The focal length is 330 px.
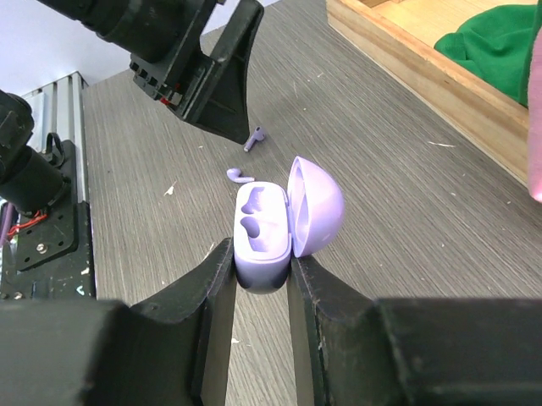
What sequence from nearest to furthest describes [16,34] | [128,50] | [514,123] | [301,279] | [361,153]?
1. [301,279]
2. [128,50]
3. [514,123]
4. [361,153]
5. [16,34]

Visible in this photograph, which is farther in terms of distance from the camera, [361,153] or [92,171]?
[92,171]

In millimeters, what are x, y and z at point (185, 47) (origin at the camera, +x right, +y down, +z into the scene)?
(-58, -114, 236)

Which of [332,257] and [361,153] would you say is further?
[361,153]

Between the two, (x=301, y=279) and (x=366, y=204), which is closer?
(x=301, y=279)

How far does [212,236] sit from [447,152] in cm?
24.4

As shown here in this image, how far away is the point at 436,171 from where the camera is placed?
1.026 ft

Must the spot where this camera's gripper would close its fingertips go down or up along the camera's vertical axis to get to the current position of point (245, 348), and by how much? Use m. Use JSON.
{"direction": "down", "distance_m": 0.095}

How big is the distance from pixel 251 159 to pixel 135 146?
17.2cm

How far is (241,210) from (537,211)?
0.269 metres

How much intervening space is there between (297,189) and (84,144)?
45.6 centimetres

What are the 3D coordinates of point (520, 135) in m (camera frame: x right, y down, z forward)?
(0.205, -0.057, 0.265)

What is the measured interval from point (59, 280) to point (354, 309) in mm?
362

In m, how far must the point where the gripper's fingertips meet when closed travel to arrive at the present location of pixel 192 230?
0.205

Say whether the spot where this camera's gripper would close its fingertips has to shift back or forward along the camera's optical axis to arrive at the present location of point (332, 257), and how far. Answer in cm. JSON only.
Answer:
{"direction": "forward", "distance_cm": 13.9}

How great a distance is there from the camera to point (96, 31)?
21.8 centimetres

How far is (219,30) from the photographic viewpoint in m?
0.574

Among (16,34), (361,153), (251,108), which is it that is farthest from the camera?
(16,34)

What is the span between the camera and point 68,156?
1.464ft

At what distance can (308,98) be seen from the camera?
1.361 ft

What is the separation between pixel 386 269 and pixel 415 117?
7.10 inches

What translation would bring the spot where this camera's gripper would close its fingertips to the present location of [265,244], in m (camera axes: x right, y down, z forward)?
(0.002, -0.005, -0.031)

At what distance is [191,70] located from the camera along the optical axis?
0.819 ft

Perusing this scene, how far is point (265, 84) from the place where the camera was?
452 mm

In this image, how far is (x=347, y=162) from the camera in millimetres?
343

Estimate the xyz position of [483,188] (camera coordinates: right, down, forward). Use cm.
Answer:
(19.2, -1.7, 29.1)

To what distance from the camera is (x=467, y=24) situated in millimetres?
385
